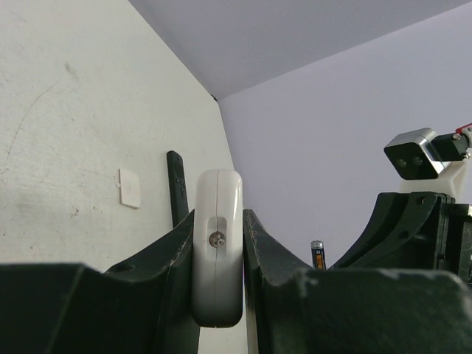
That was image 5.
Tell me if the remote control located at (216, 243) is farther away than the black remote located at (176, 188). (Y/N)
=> N
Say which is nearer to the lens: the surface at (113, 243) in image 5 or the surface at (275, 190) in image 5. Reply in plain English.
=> Of the surface at (113, 243) in image 5 and the surface at (275, 190) in image 5, the lower depth value goes to the surface at (113, 243) in image 5.
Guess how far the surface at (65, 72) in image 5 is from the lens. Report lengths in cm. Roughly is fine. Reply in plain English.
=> The range from the camera to the surface at (65, 72) in image 5 is 33 cm.
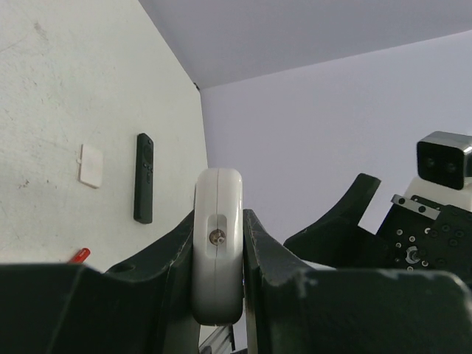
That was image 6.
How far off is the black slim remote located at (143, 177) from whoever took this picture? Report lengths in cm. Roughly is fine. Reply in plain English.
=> Seen from the camera, the black slim remote located at (143, 177) lies at a depth of 46 cm.
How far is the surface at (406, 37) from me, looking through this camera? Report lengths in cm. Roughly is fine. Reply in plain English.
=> Measured from the camera, the surface at (406, 37) is 86 cm away.
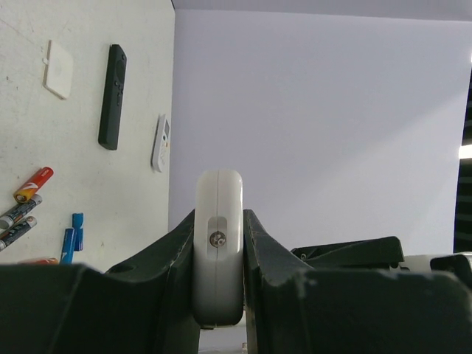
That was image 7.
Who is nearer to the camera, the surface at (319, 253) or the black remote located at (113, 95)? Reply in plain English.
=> Between the surface at (319, 253) and the black remote located at (113, 95), the one that comes first in depth is the surface at (319, 253).
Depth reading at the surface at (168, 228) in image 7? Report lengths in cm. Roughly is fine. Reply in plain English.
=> Seen from the camera, the surface at (168, 228) in image 7 lies at a depth of 83 cm.
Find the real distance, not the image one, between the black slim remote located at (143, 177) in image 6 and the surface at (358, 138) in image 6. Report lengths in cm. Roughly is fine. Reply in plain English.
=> The distance of the black slim remote located at (143, 177) in image 6 from the surface at (358, 138) in image 6 is about 66 cm.
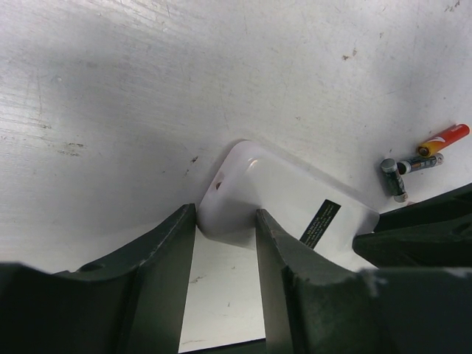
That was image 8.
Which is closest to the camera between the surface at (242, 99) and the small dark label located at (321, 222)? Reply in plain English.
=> Between the surface at (242, 99) and the small dark label located at (321, 222), the one closer to the camera is the surface at (242, 99).
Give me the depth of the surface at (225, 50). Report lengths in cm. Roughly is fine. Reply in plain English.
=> The surface at (225, 50) has a depth from the camera of 13 cm.
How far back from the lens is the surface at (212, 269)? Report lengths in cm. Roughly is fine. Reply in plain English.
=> In camera coordinates, the surface at (212, 269) has a depth of 18 cm.
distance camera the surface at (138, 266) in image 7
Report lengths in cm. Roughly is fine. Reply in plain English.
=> The surface at (138, 266) in image 7 is at a depth of 7 cm.
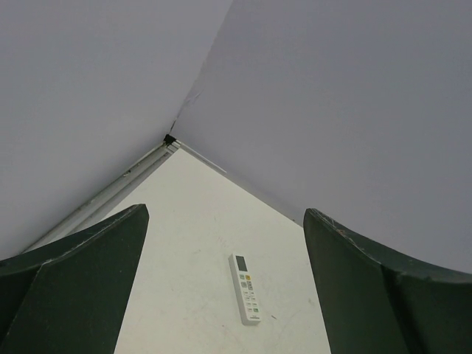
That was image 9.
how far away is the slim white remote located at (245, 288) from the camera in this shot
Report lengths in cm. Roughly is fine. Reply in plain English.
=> The slim white remote located at (245, 288) is at a depth of 57 cm.
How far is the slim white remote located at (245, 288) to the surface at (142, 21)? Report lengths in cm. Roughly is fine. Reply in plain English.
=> The distance from the slim white remote located at (245, 288) to the surface at (142, 21) is 50 cm.
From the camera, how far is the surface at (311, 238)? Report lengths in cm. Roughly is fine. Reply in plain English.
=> The distance from the camera to the surface at (311, 238) comes out to 14 cm.
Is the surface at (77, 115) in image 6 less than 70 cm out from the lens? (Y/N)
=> Y
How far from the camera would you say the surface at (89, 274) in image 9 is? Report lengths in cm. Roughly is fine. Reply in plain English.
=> Along the camera's viewing axis, the surface at (89, 274) in image 9 is 9 cm out.
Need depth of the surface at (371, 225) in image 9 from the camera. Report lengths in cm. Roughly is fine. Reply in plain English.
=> From the look of it, the surface at (371, 225) in image 9 is 84 cm from the camera.
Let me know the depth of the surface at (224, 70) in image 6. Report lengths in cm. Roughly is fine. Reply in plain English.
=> The image puts the surface at (224, 70) in image 6 at a depth of 90 cm.
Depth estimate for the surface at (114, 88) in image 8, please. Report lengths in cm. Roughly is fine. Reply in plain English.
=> In camera coordinates, the surface at (114, 88) in image 8 has a depth of 12 cm.
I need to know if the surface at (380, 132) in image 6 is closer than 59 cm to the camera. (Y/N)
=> N
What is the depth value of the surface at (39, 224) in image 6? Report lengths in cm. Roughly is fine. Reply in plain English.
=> The z-distance from the camera to the surface at (39, 224) in image 6 is 27 cm.
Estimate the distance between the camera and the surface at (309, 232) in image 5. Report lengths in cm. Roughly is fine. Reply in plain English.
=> The distance from the camera to the surface at (309, 232) in image 5 is 84 cm.
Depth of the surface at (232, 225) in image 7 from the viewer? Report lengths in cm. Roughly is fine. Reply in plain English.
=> The surface at (232, 225) in image 7 appears at a camera distance of 9 cm.
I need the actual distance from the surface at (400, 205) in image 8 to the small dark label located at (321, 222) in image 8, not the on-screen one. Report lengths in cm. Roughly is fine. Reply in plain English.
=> The actual distance between the surface at (400, 205) in image 8 and the small dark label located at (321, 222) in image 8 is close to 11 cm.
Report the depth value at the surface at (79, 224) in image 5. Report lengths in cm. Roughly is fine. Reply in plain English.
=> Relative to the camera, the surface at (79, 224) in image 5 sits at a depth of 28 cm.
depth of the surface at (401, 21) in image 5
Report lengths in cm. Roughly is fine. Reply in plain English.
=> The distance between the lens and the surface at (401, 21) in image 5 is 84 cm.
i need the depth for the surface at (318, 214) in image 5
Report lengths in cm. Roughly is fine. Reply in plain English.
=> The distance between the lens and the surface at (318, 214) in image 5 is 85 cm.
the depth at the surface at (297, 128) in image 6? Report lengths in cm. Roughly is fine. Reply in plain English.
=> The distance between the lens and the surface at (297, 128) in image 6 is 89 cm.
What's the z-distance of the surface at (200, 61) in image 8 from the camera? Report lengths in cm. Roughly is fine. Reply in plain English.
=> From where the picture was taken, the surface at (200, 61) in image 8 is about 12 cm away.
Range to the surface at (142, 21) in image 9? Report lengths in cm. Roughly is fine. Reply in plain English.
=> The distance from the camera to the surface at (142, 21) in image 9 comes out to 44 cm.
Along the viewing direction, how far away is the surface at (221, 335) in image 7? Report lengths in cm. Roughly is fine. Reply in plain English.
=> Seen from the camera, the surface at (221, 335) in image 7 lies at a depth of 85 cm.
